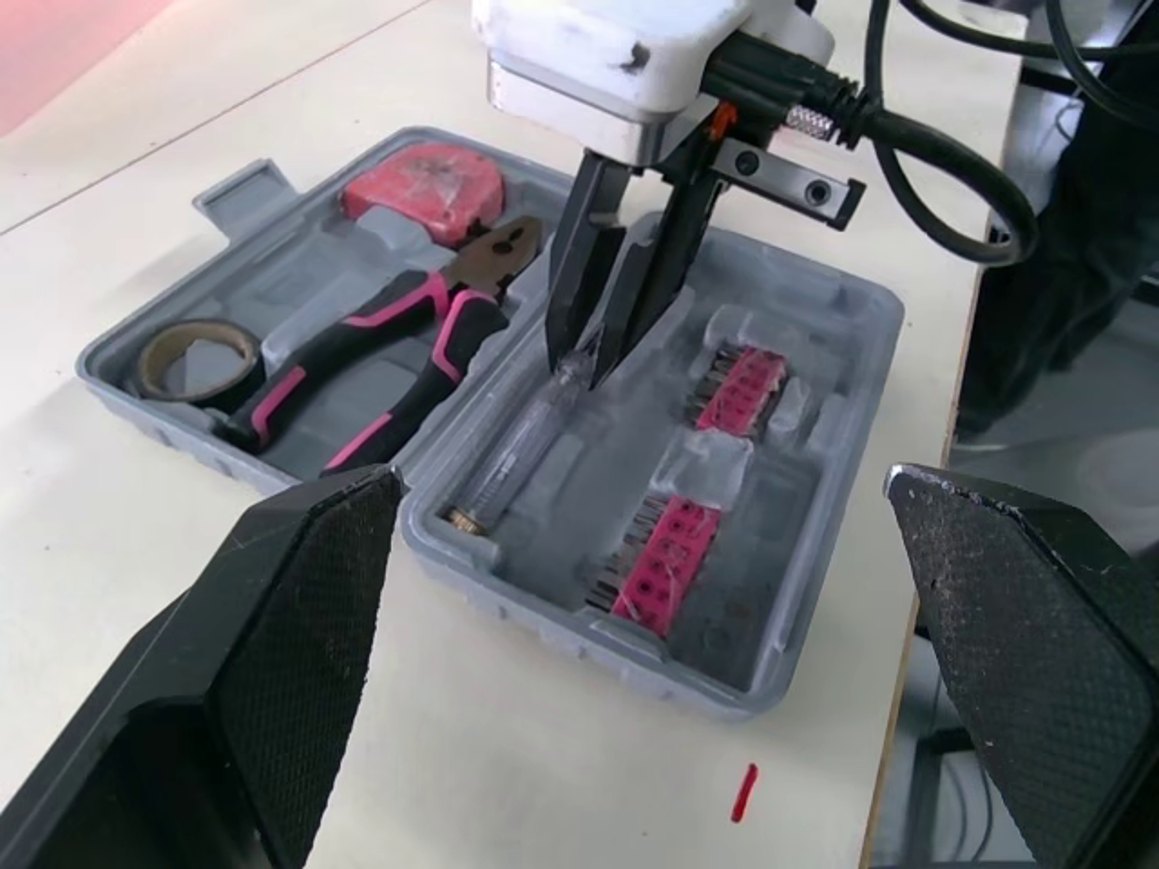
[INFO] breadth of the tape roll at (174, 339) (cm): 4.1
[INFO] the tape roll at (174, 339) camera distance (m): 0.247
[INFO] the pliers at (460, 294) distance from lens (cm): 26.9
